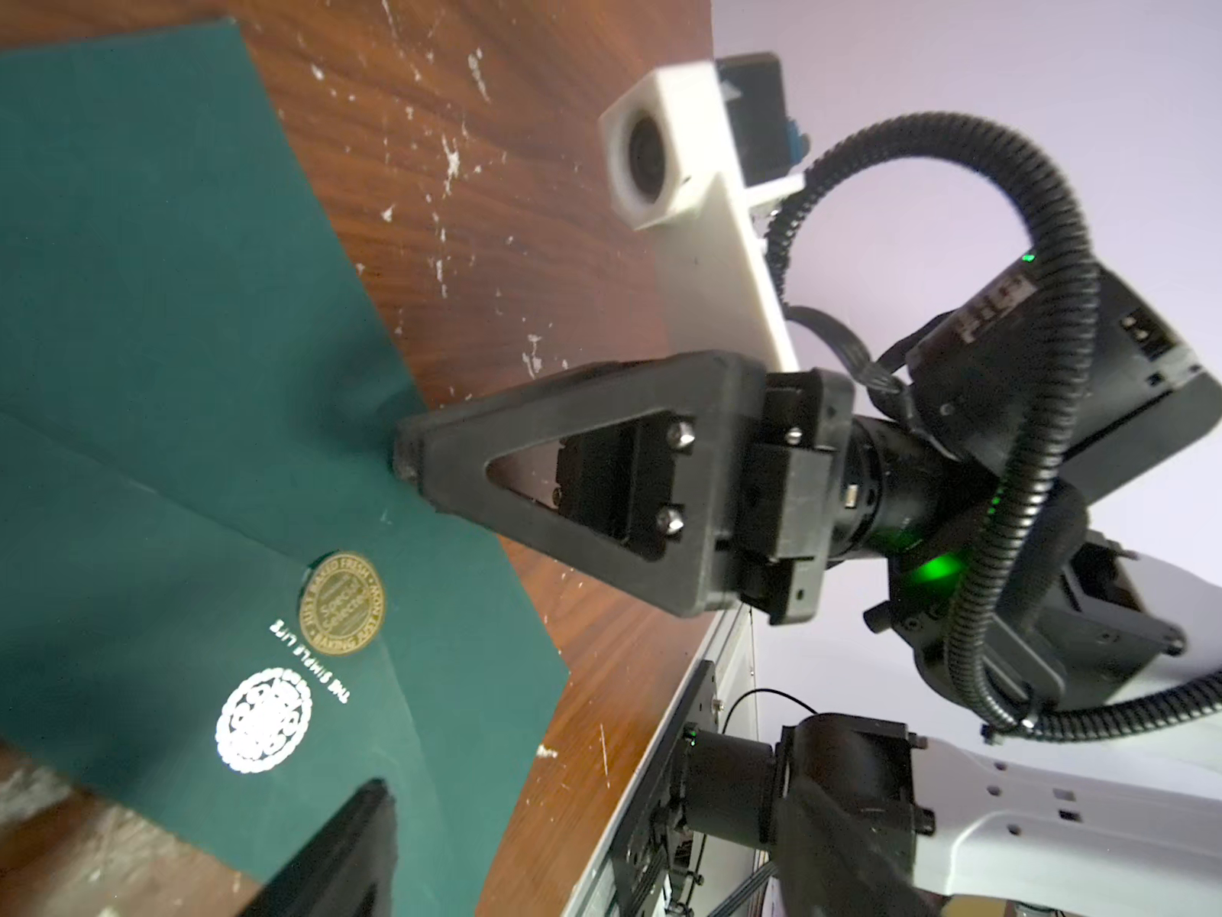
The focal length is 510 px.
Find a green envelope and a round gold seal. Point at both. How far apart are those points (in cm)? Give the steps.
Green envelope: at (131, 387), depth ≈ 9.2 cm
Round gold seal: at (340, 616), depth ≈ 13.2 cm
Offset in the image plane ≈ 5.1 cm
Depth offset = 13.2 − 9.2 = 4.0 cm
Total distance = √(offset in the image plane² + depth offset²) = √(5.1² + 4.0²) = 6.5 cm
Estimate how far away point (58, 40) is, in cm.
8.4
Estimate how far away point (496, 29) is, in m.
0.18
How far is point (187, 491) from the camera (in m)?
0.10
